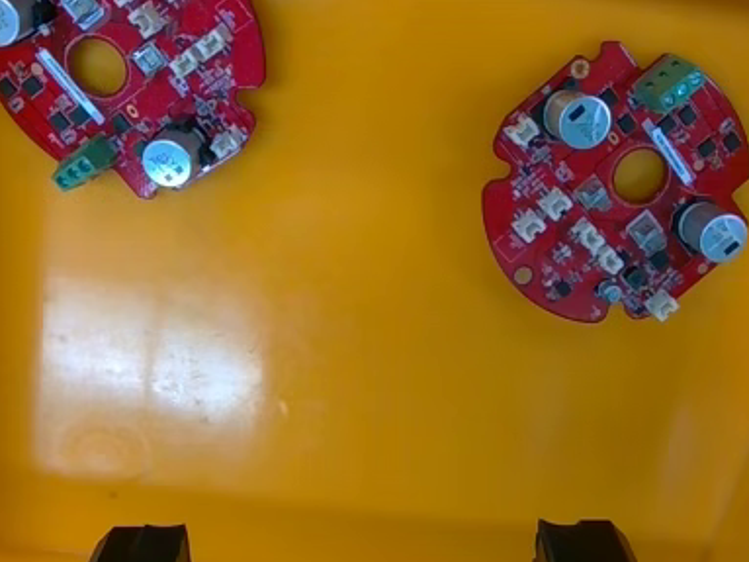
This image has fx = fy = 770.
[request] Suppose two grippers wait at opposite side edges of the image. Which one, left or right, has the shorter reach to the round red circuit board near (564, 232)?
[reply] right
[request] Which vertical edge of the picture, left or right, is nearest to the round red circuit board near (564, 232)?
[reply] right
